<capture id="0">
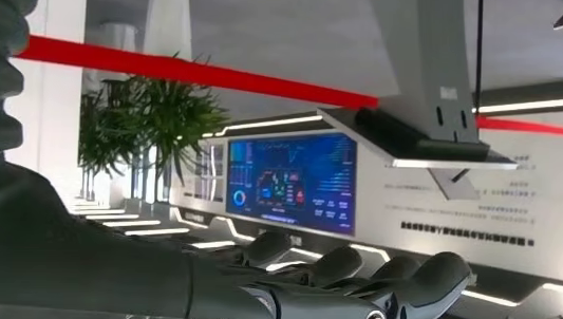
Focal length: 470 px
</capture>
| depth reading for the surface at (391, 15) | 120.7 cm |
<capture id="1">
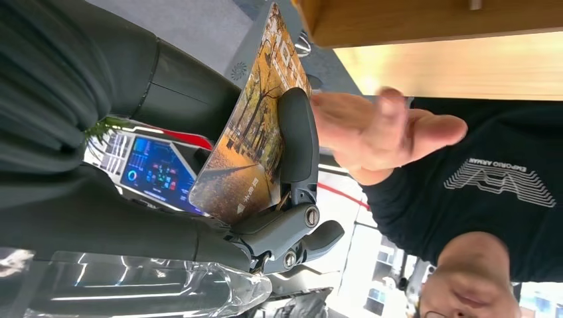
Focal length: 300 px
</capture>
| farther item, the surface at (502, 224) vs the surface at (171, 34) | The surface at (171, 34) |
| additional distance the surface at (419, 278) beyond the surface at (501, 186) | 109.7 cm |
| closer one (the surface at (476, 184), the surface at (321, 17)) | The surface at (321, 17) |
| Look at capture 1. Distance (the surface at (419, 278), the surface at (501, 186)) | 131.2 cm |
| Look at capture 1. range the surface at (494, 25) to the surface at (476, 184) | 61.0 cm |
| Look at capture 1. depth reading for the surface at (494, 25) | 14.8 cm |
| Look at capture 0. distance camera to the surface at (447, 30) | 117.5 cm |
